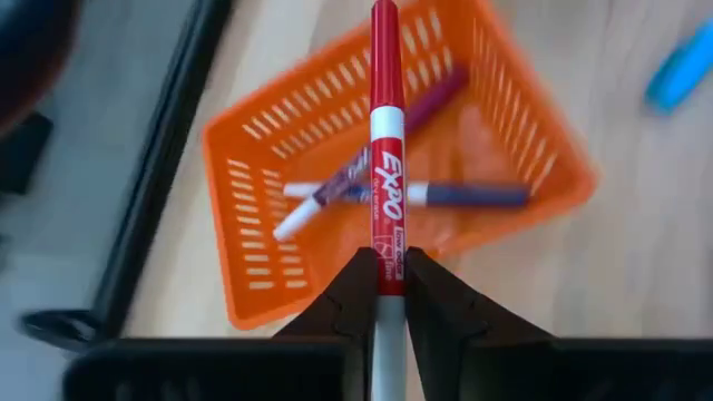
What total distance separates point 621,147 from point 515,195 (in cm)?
5.1

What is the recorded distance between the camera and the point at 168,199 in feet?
0.916

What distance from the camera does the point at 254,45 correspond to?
0.278 m

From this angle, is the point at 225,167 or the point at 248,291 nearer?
the point at 248,291

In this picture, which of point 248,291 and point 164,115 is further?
point 164,115

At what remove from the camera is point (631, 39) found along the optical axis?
0.553 feet

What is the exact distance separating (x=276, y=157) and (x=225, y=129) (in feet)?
0.122

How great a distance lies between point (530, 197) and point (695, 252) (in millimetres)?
64

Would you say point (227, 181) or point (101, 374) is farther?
point (227, 181)

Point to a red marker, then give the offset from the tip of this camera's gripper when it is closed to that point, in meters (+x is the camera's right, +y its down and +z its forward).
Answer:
[384, 167], offset (-0.003, -0.029, -0.008)

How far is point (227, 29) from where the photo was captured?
29.6 cm

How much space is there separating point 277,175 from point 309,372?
19.9 cm

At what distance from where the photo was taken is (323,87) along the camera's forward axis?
0.187m

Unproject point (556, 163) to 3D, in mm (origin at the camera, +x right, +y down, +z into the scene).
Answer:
(71, -15, 129)

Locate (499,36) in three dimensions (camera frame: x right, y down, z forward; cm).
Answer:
(5.3, -6.4, 13.6)

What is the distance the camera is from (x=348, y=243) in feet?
0.670

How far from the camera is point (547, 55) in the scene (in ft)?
0.600

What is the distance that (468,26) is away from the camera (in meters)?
0.161
